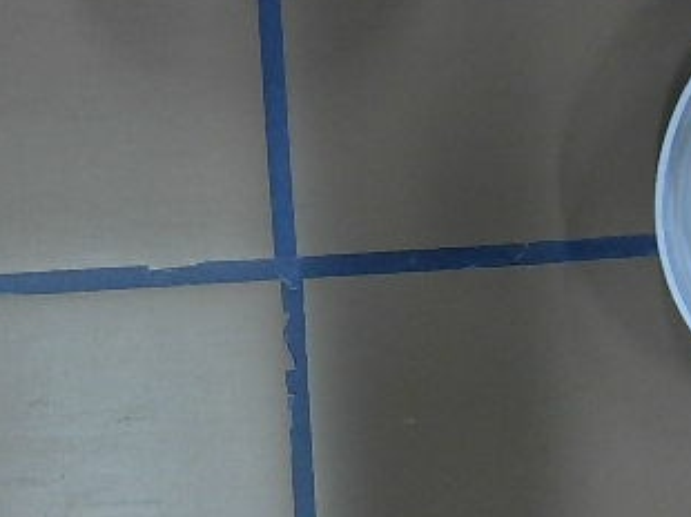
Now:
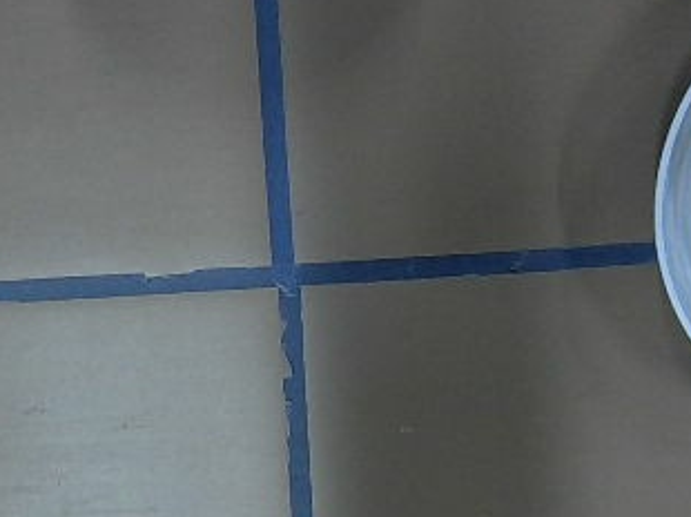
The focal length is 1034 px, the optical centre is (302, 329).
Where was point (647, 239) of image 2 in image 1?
[648, 232]
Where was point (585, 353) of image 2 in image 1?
[585, 345]
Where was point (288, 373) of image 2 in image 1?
[291, 365]
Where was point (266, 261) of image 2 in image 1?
[268, 254]
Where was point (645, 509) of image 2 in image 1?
[646, 500]
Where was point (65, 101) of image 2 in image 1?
[69, 95]
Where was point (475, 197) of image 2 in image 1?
[477, 190]
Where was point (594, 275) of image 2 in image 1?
[594, 267]
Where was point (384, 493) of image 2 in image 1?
[386, 485]
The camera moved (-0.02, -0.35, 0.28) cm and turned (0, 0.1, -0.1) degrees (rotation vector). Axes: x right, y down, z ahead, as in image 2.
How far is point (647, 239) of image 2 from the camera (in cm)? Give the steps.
Same point in image 1: (648, 232)
Lens distortion: small
Without the rotation = (648, 232) rotated by (0, -0.1, 0.1) degrees = (646, 233)
Shift in y = 233 - 239 = -6 px, too small to triangulate
Estimated depth: about 46.1 cm
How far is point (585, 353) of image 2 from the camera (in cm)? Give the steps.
Same point in image 1: (585, 345)
Lens distortion: small
Without the rotation = (585, 345) rotated by (0, -0.1, 0.1) degrees = (583, 345)
Shift in y = 345 - 353 = -8 px, too small to triangulate
Estimated depth: about 46.9 cm
